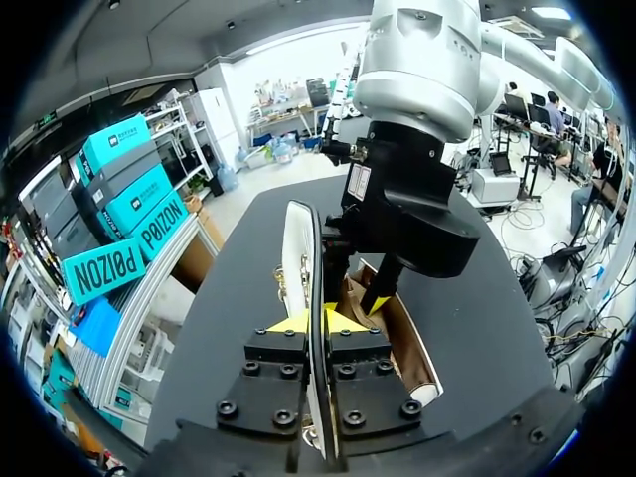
Q1. Which is farther away in this picture, pixel x=358, y=257 or pixel x=233, y=103?
A1. pixel x=233, y=103

Q2. Identify the one closer to the camera: pixel x=482, y=273 or pixel x=162, y=279.
A2. pixel x=482, y=273

Q3. Estimate depth: pixel x=243, y=149. Measure in meters. Leave out the unit.
A3. 4.097

Q4. camera to pixel x=371, y=259 distance pls
Measure in meters. Leave out the unit.
A4. 0.407

Q5. Need depth of pixel x=191, y=353 from the camera. Measure in meters. Leave out the unit.
A5. 0.322

Q6. how far pixel x=233, y=103 from pixel x=358, y=257
Measure in meters. Leave out the unit.
A6. 4.659

Q7. distance pixel x=191, y=353 and pixel x=482, y=273
Measure in meters. Leave out the unit.
A7. 0.588

